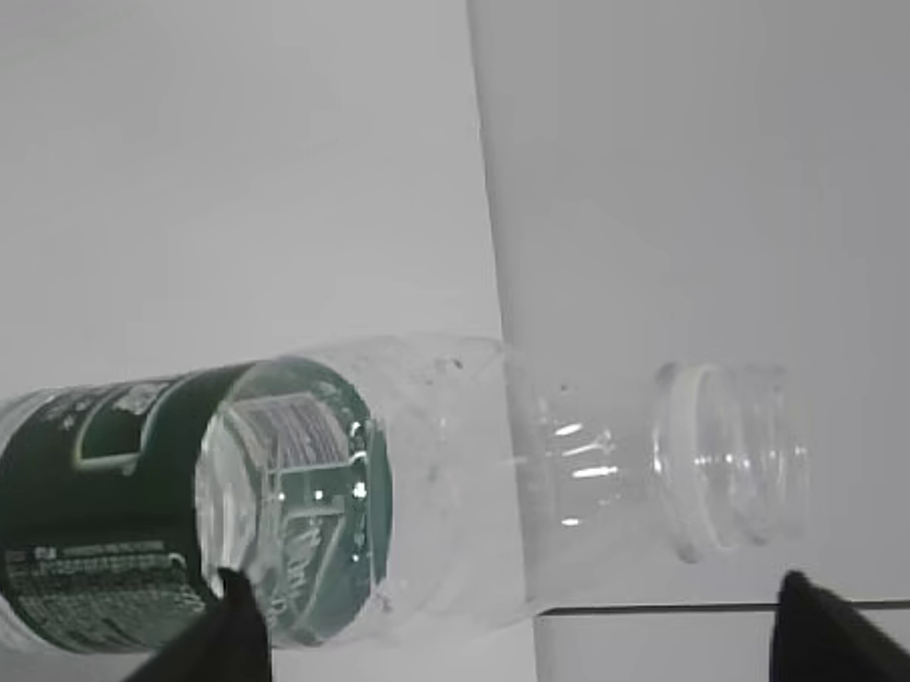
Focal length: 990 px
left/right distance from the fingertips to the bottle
left by 30 mm
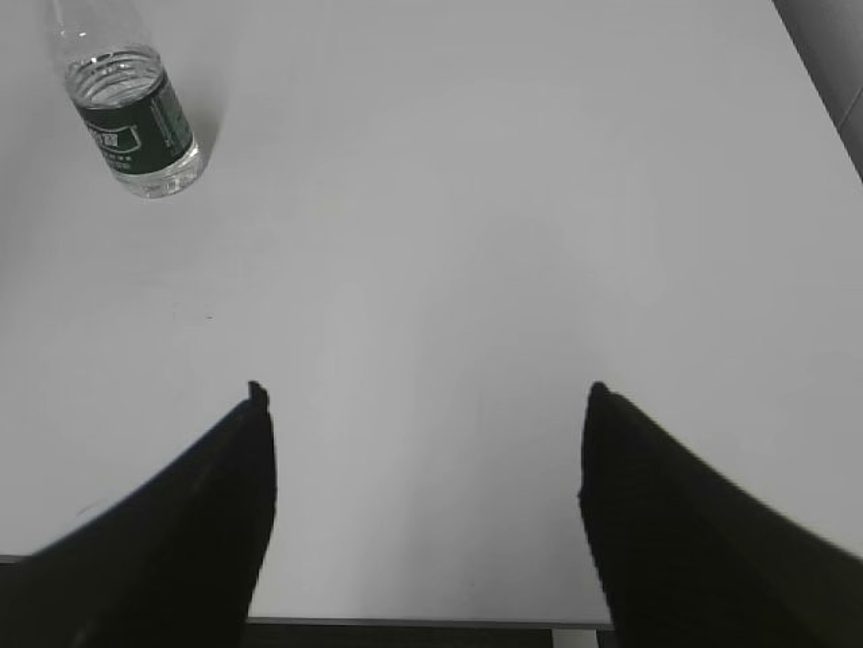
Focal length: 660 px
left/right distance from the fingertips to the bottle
left by 177 mm
